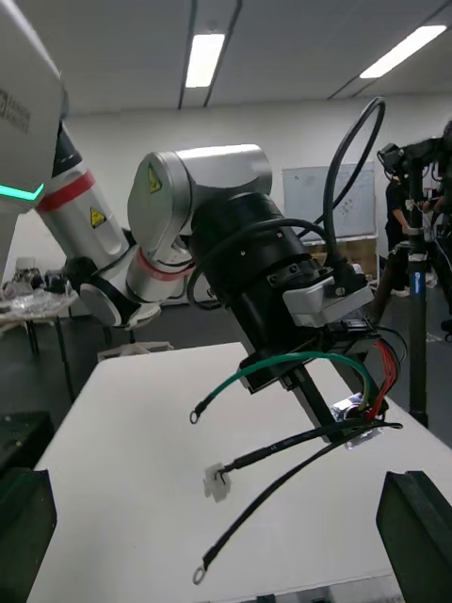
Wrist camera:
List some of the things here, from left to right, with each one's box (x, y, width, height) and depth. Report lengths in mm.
1. clear plastic bag: [0, 289, 73, 31]; 2523 mm
2. ceiling light: [186, 34, 39, 54]; 3507 mm
3. whiteboard: [282, 162, 95, 79]; 4258 mm
4. ceiling light: [360, 25, 86, 54]; 3577 mm

